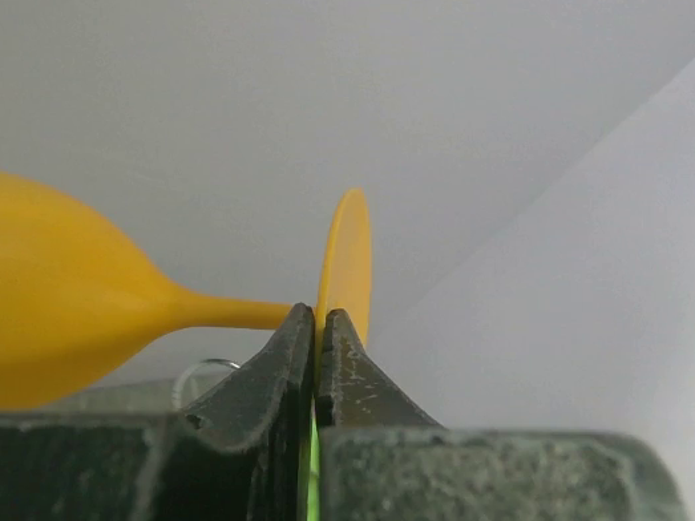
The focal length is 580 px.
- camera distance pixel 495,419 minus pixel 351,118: 404mm
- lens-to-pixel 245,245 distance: 571mm
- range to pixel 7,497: 32mm
